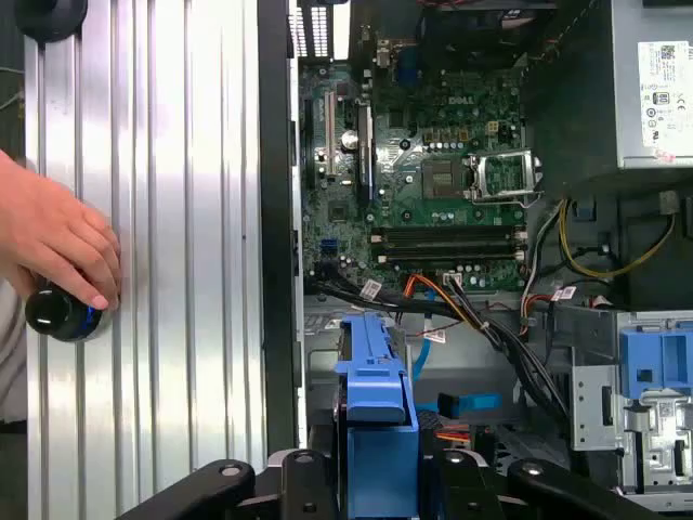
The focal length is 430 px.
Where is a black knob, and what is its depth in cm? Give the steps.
Location: (60, 309)
Edges: (51, 336), (73, 297)
Span in pixels = sqrt((73 - 51)**2 + (336 - 297)**2) = 45 px
Physical span ~ 4.2 cm
Distance from the camera = focal length * physical span / span in pixels = 430 * 4.2 / 45 = 40.1 cm
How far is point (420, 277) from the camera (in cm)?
41.4
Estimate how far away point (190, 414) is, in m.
0.46
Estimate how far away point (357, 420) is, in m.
0.13
